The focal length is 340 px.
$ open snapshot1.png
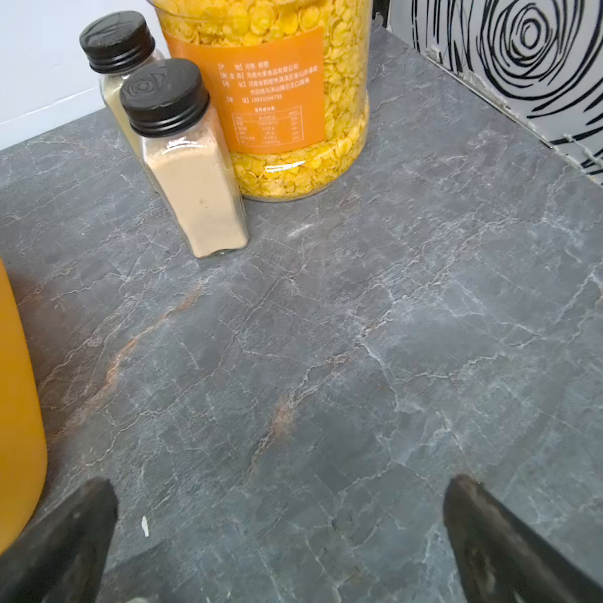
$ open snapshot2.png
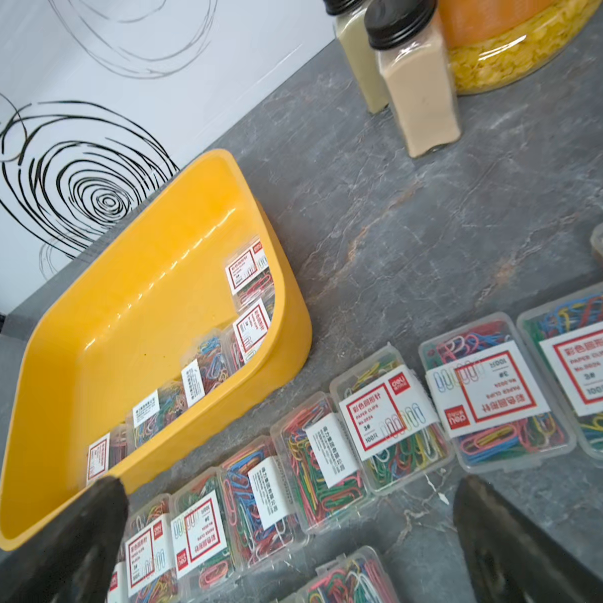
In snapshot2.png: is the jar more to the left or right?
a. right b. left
a
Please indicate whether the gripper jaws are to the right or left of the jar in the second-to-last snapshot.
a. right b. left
a
